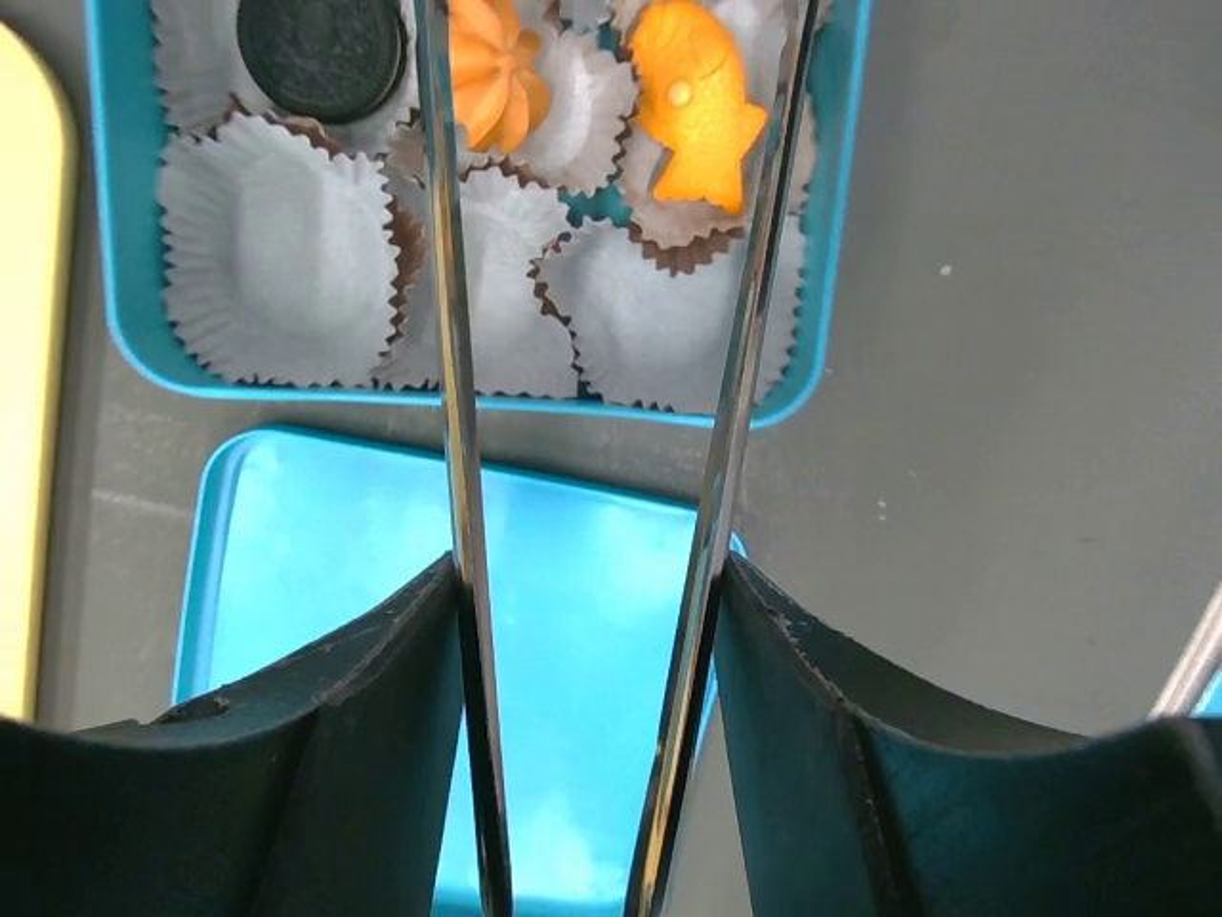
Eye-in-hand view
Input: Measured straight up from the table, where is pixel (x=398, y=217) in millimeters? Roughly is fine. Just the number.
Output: 28
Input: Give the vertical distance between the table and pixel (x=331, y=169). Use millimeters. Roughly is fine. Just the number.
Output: 24
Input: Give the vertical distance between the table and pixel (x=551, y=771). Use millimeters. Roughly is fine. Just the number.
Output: 0
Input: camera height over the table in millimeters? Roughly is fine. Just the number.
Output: 254
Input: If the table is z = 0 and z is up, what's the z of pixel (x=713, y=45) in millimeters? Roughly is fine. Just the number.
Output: 22
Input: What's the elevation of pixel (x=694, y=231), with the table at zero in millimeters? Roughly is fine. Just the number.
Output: 19
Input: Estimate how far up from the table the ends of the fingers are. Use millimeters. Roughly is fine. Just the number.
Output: 113
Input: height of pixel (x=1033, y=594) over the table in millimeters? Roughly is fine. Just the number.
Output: 0
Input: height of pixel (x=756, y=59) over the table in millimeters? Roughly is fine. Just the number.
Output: 19
